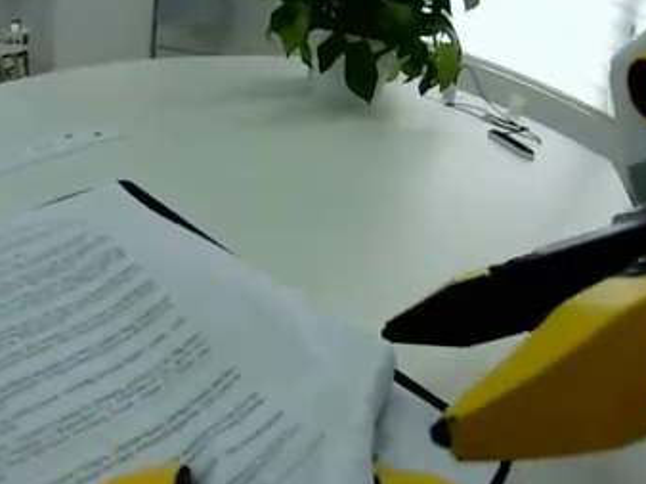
The estimated depth of point [295, 360] from the camera is 158 millimetres.
Along the camera's viewing axis, point [369, 477] is 107 millimetres out.
As far as I can tell, point [316, 150] is 437 millimetres from the camera.
